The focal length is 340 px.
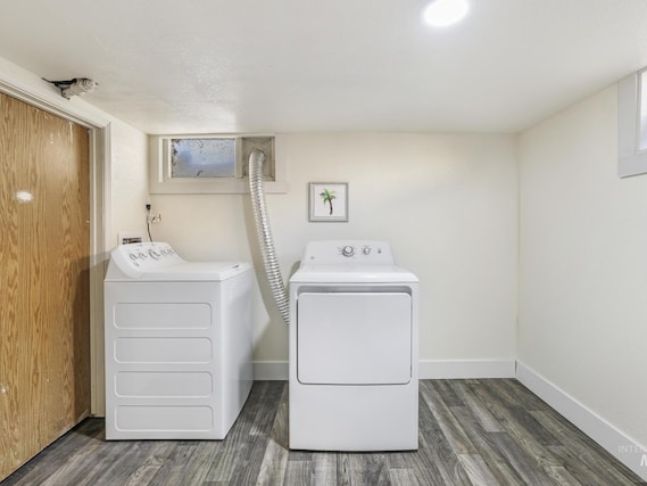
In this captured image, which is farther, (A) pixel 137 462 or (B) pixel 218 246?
(B) pixel 218 246

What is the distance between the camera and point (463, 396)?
2398mm

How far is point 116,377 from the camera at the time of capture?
194 centimetres

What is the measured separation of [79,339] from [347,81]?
2156 mm

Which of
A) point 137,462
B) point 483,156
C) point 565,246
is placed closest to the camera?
point 137,462

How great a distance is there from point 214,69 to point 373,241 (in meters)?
1.50

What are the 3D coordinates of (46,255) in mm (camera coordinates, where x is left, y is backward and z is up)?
(1474, -1880, -67)

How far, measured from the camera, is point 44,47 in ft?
4.87

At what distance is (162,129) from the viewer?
2.57m

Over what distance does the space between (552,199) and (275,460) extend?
2328 mm

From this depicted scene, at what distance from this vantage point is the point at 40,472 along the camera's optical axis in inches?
67.7

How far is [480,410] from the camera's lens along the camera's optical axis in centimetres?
220

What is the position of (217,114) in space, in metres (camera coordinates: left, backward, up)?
(0.69, -2.27, 0.84)

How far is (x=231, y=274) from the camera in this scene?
2.09m

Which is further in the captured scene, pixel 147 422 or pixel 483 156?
pixel 483 156

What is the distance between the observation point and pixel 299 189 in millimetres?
2707

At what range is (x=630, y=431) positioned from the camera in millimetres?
1633

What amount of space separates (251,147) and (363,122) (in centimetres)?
96

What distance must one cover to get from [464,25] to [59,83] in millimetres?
1989

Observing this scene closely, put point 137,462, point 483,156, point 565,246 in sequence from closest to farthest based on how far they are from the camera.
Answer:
point 137,462 < point 565,246 < point 483,156

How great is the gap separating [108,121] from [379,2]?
1.90 metres

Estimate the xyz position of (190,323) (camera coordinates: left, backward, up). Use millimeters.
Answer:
(732, -1920, -447)
